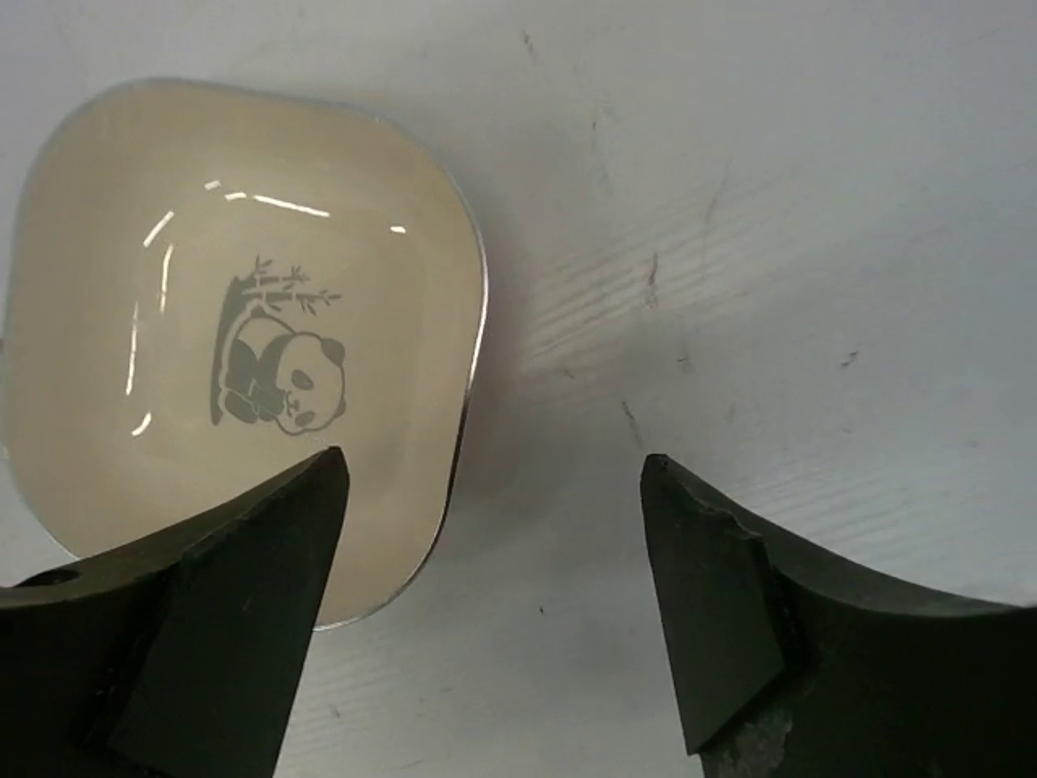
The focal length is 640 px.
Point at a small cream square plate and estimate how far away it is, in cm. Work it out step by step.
Position in the image: (250, 271)
Edges: (10, 301), (466, 393)
Apparent span = sqrt((466 - 10)**2 + (393 - 301)**2) = 465 px
Real span ~ 13.8 cm
Depth = focal length * real span / apparent span = 640 * 13.8 / 465 = 19.0 cm
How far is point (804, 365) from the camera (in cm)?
17.5
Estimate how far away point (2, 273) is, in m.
0.219
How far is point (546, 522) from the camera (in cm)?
19.2
